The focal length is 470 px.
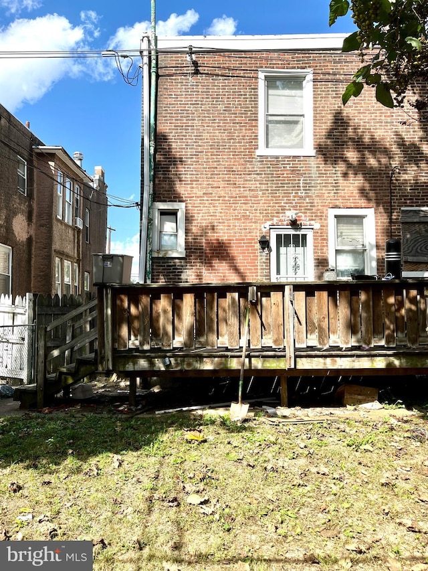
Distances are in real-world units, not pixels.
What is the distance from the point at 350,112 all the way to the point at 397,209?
2336 mm

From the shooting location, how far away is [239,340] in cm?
695

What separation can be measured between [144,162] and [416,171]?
5.87m

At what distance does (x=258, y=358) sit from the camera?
6801 mm

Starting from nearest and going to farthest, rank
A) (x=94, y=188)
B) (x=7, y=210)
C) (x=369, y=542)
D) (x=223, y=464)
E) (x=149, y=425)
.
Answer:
(x=369, y=542), (x=223, y=464), (x=149, y=425), (x=7, y=210), (x=94, y=188)

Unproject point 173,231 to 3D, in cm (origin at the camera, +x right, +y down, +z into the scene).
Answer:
(-88, -117, 1022)

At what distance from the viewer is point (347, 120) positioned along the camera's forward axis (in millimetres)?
10242

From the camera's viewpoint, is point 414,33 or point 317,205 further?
point 317,205

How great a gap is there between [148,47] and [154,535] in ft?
31.9

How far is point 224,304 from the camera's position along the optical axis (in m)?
7.00

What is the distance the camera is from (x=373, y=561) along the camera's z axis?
3.18 metres

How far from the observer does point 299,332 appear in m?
6.84

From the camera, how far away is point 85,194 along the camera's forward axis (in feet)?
82.6

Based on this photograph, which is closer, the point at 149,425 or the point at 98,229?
the point at 149,425

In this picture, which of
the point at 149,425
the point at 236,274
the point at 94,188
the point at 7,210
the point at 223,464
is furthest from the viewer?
the point at 94,188

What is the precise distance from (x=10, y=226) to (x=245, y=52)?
1065cm

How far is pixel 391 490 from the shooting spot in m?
4.18

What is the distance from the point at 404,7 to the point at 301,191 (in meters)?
6.89

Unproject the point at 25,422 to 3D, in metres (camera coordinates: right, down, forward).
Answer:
(-2.59, 1.88, 6.46)

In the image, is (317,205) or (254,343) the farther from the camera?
(317,205)

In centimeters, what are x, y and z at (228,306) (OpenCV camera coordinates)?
(21, 30, 692)

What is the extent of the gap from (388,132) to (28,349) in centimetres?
889

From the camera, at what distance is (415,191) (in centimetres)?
1017
